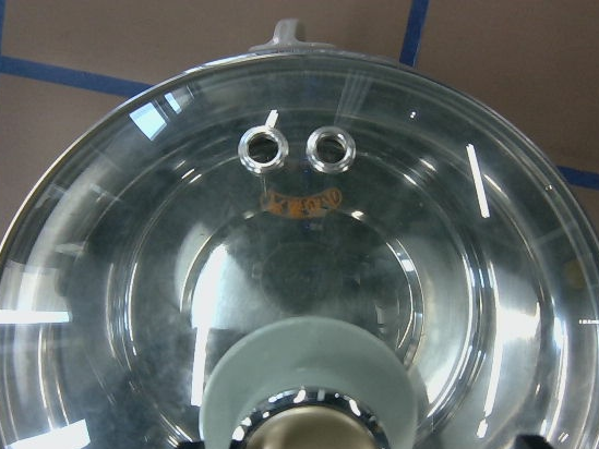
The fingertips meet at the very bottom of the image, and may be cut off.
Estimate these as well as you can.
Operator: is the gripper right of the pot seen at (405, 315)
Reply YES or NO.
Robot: NO
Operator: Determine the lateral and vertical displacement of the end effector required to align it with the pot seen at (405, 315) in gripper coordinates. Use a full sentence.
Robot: The alignment correction needed for the pot seen at (405, 315) in the gripper's frame is 2.9 centimetres to the right and 2.5 centimetres up.
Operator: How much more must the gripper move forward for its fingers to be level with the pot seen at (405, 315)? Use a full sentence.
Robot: Depth-wise, along the approach, the pot seen at (405, 315) lies in front of the fingers by 8.6 centimetres.
